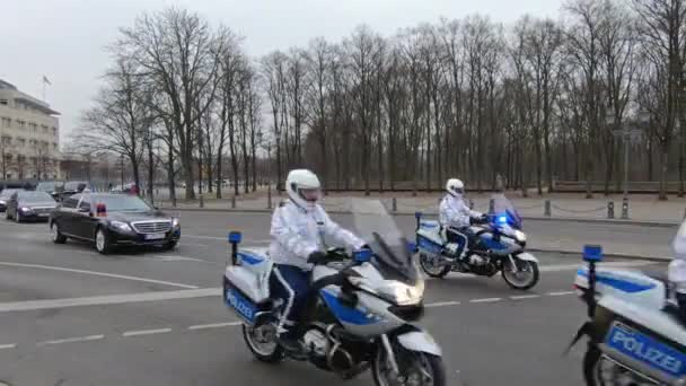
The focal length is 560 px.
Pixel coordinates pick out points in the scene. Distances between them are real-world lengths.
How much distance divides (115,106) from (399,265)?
164 feet

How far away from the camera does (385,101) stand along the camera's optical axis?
61156 millimetres

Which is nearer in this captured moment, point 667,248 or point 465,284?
point 465,284

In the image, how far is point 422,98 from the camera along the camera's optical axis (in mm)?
59406

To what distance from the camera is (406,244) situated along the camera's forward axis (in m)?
4.37

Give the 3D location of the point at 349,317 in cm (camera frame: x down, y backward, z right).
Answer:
(95, -422, 5)

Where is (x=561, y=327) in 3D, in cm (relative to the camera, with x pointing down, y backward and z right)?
(162, -670, 263)

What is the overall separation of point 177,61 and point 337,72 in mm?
18340

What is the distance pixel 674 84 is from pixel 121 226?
36.8m

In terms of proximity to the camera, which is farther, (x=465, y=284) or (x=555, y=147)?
(x=555, y=147)

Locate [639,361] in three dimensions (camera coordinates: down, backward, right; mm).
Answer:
(1208, -3990, 2122)

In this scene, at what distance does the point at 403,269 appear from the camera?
4188 mm

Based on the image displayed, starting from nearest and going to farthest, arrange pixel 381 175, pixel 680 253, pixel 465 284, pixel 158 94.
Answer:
pixel 680 253, pixel 465 284, pixel 158 94, pixel 381 175

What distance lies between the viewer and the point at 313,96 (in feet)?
206

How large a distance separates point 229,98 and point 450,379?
5102 centimetres

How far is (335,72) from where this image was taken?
60625 mm

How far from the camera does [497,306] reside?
7.86m

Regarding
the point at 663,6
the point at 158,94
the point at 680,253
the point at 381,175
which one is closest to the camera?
the point at 680,253

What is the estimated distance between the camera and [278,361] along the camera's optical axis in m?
5.50

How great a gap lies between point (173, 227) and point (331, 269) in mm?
10481

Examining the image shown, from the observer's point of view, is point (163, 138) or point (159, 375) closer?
point (159, 375)

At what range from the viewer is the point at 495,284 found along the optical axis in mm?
9484

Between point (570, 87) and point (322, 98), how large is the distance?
84.2 ft
